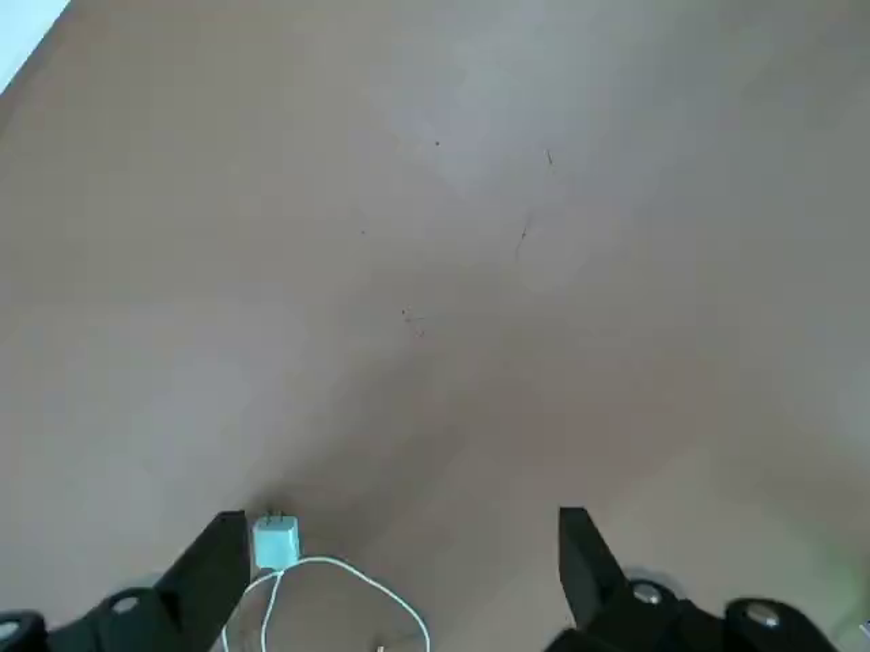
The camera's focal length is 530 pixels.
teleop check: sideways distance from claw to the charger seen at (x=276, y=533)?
left by 15.4 centimetres
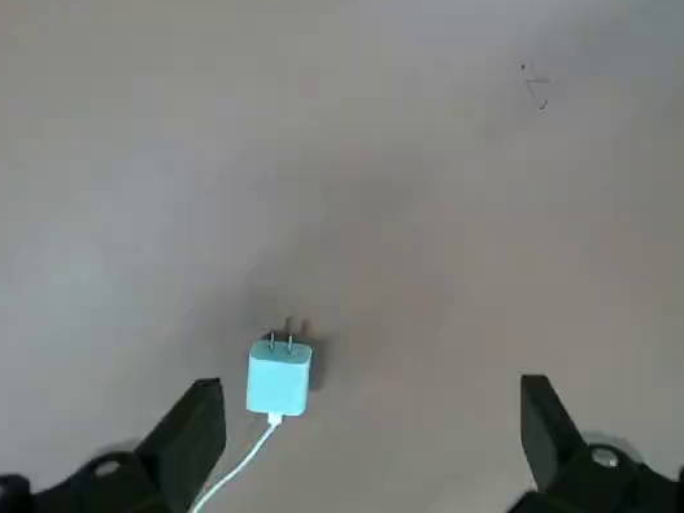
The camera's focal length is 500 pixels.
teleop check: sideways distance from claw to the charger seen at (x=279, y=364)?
left by 7.9 centimetres
